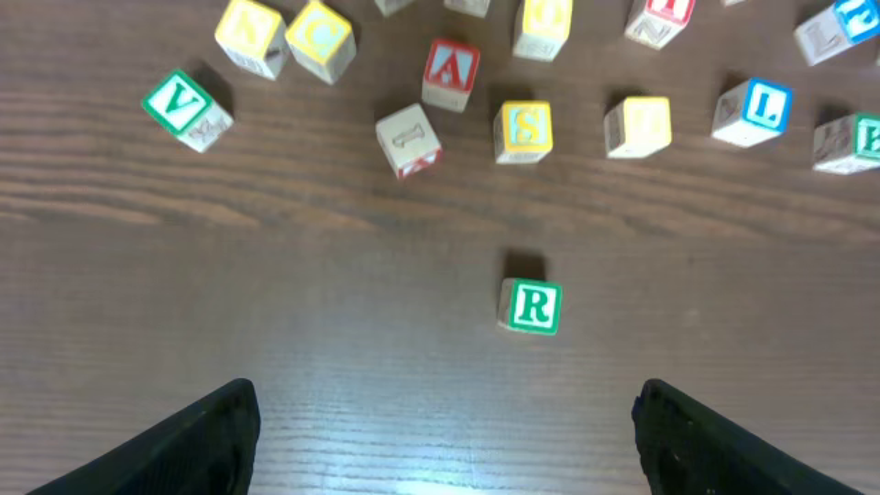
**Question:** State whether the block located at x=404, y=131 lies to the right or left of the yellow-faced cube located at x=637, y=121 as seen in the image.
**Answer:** left

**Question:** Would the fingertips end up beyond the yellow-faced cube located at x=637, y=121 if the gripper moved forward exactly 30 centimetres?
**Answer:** yes

